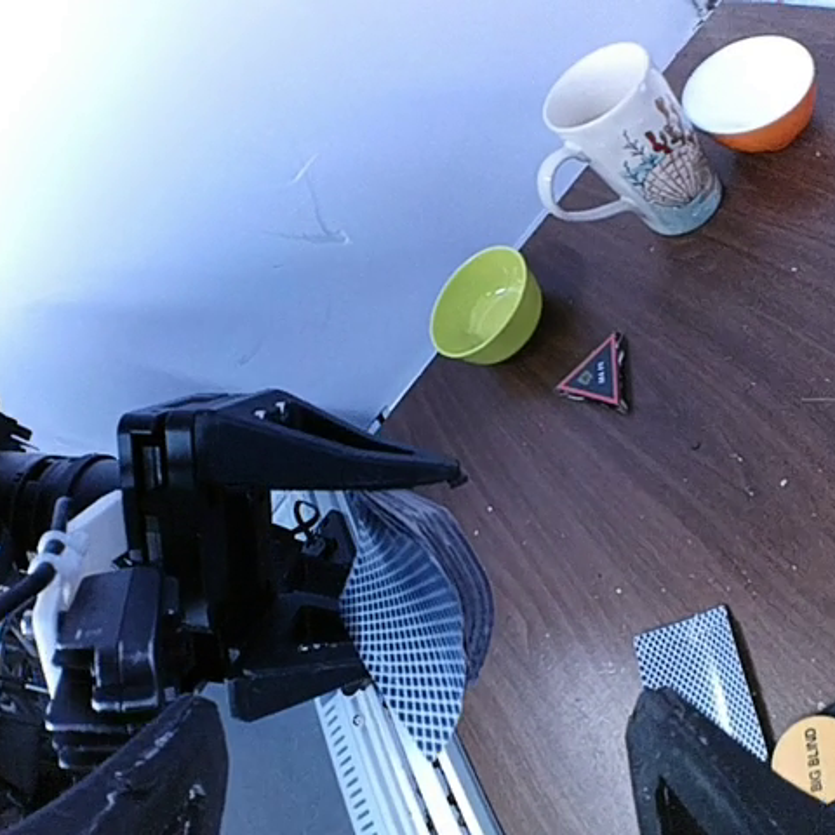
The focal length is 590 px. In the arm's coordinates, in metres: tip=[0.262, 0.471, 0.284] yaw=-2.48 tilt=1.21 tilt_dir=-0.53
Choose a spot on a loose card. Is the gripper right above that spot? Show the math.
Loose card: pixel (700, 670)
Going straight down, the gripper lands at: (784, 723)
Error right in the image: about -0.043 m
Error up in the image: about 0.044 m
Image right, in the arm's axes = (cos(yaw), sin(yaw)) = (cos(-2.48), sin(-2.48)) = (-0.789, -0.614)
Image up, in the arm's axes = (-sin(yaw), cos(yaw)) = (0.614, -0.789)
Move = error right * image right + error up * image up = -0.043 * (-0.789, -0.614) + 0.044 * (0.614, -0.789) = (0.061, -0.008) m
New position = tip + move = (0.262, 0.471) + (0.061, -0.008) = (0.323, 0.463) m
Length of the move = sqrt(0.061^2 + (-0.008)^2) = 0.062 m
Lined up (within 0.02 m)? 0.062 >= 0.02, so no
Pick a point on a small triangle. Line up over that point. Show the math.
Small triangle: pixel (595, 371)
Going straight down, the gripper lands at: (784, 723)
Error right in the image: about -0.063 m
Error up in the image: about 0.274 m
Image right, in the arm's axes = (cos(yaw), sin(yaw)) = (cos(-2.48), sin(-2.48)) = (-0.789, -0.614)
Image up, in the arm's axes = (-sin(yaw), cos(yaw)) = (0.614, -0.789)
Move = error right * image right + error up * image up = -0.063 * (-0.789, -0.614) + 0.274 * (0.614, -0.789) = (0.218, -0.178) m
New position = tip + move = (0.262, 0.471) + (0.218, -0.178) = (0.480, 0.293) m
Length of the move = sqrt(0.218^2 + (-0.178)^2) = 0.281 m
Already lined up (within 0.02 m)? 0.281 >= 0.02, so no
